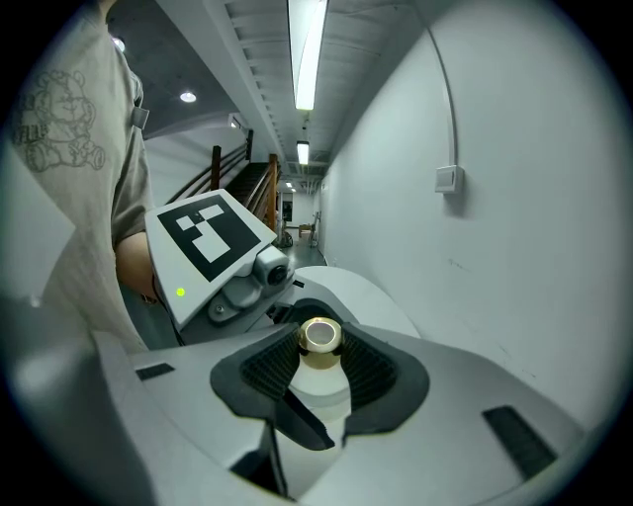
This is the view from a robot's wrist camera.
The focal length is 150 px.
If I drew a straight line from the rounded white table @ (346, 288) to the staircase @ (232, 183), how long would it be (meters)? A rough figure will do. roughly 4.28 m
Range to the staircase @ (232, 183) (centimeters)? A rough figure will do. roughly 359 cm
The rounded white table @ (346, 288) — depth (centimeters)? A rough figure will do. roughly 86 cm
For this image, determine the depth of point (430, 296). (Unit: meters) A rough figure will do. roughly 0.48 m
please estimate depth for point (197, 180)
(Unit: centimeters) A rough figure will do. roughly 232 cm
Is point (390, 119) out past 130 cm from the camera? nope
